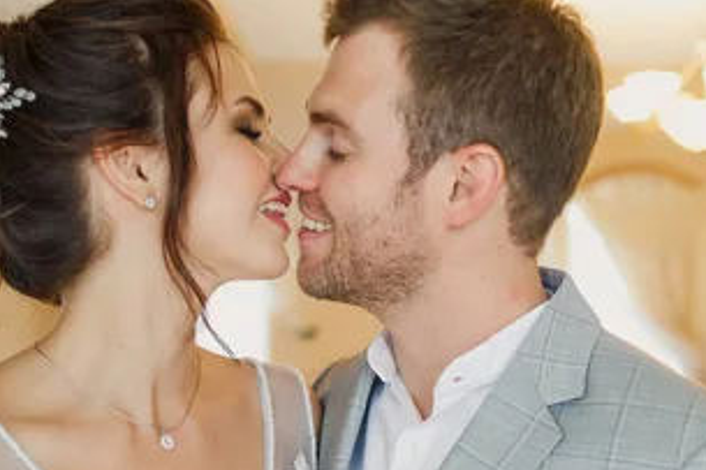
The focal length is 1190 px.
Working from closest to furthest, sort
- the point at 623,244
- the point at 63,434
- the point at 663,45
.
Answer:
the point at 63,434
the point at 663,45
the point at 623,244

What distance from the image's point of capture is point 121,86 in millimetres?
1585

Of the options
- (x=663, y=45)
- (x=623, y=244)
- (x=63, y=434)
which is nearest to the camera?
(x=63, y=434)

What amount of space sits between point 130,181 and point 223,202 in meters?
0.13

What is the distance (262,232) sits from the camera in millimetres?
1703

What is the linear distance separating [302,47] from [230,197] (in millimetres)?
4916

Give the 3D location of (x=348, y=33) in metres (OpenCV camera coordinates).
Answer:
(-0.01, -0.31, 1.84)

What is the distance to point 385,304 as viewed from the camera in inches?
68.8

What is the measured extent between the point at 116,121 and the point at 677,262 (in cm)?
680

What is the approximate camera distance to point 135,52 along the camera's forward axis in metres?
1.59

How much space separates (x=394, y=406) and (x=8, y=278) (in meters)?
0.60

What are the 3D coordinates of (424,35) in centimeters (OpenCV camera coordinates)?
(10, -29, 175)

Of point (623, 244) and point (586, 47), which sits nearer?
point (586, 47)

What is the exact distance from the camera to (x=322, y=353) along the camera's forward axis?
25.2ft

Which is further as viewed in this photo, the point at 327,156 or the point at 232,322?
the point at 232,322

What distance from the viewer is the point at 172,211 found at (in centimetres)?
163

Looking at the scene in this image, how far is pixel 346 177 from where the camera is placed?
176cm

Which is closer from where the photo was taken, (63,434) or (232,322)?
(63,434)

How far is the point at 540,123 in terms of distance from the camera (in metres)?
1.76

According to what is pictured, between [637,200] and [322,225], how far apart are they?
21.1 ft

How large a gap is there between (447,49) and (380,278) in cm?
34

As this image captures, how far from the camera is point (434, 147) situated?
1727mm

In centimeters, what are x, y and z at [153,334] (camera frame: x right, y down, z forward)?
(-28, 14, 168)
